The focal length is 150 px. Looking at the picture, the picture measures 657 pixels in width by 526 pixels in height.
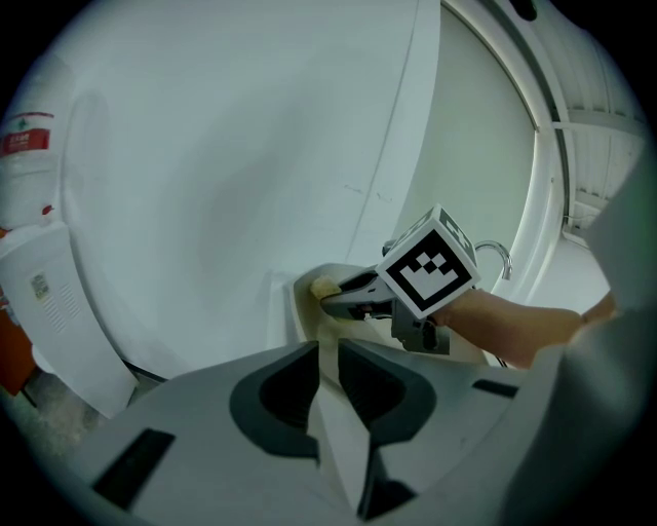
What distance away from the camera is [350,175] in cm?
28.2

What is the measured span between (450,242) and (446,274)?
2.5cm

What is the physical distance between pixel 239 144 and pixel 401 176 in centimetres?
33.5

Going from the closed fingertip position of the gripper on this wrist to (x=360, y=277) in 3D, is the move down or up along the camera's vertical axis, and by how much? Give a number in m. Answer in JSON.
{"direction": "up", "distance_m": 0.031}

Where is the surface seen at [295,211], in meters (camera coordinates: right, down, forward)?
(-0.066, -0.102, 0.290)

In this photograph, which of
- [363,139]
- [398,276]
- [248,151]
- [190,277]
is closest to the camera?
[398,276]

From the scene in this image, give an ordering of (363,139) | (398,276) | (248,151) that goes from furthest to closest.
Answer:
(363,139), (248,151), (398,276)

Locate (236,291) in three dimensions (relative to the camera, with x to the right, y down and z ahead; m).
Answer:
(-0.214, 0.065, 0.327)

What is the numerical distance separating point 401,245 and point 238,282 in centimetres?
33.6

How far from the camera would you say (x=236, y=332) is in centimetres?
37.0

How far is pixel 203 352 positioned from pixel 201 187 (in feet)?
1.608

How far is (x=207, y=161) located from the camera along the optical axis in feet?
0.700

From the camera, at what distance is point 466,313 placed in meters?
0.131

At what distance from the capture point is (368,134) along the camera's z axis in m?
0.253

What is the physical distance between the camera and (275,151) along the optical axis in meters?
0.238

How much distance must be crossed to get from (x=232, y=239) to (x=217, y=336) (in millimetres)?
297

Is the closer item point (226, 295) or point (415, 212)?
point (226, 295)

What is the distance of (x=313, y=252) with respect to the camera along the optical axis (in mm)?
331

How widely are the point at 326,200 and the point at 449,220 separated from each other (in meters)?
0.228

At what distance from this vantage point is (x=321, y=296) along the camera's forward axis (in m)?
0.230

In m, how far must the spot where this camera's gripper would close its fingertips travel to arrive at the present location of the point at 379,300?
0.063

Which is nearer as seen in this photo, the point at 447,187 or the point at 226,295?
the point at 226,295

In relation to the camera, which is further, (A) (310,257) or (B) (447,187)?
(B) (447,187)

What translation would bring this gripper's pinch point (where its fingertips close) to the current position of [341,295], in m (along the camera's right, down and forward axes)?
(0.009, -0.011, 0.093)

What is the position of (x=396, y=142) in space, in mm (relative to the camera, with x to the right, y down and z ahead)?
(146, -261, 268)

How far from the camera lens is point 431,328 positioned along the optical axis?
0.522 feet

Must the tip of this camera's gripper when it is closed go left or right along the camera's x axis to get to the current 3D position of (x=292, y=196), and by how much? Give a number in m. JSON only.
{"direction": "left", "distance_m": 0.078}
